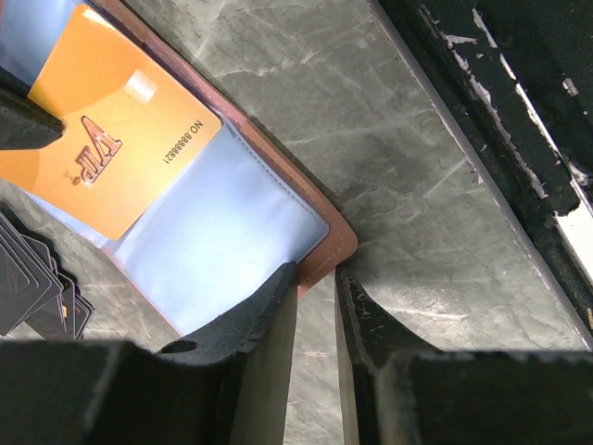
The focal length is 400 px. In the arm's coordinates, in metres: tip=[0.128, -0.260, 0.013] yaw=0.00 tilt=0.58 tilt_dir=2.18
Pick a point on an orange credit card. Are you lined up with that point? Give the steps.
Orange credit card: at (141, 127)
Spot straight below the gripper: (316, 270)
Error right in the picture ≈ -0.066 m
Error up in the picture ≈ 0.050 m
Picture right, in the arm's axes = (cos(yaw), sin(yaw)) = (cos(0.00), sin(0.00)) = (1.000, 0.000)
Picture up, in the arm's axes = (-sin(yaw), cos(yaw)) = (0.000, 1.000)
Move = error right × picture right + error up × picture up = -0.066 × (1.000, 0.000) + 0.050 × (0.000, 1.000) = (-0.066, 0.050) m
New position = tip + move = (0.128, -0.260) + (-0.066, 0.050) = (0.062, -0.210) m
Length of the move = √((-0.066)² + 0.050²) = 0.083 m
Lined up (within 0.02 m)? 0.083 ≥ 0.02, so no
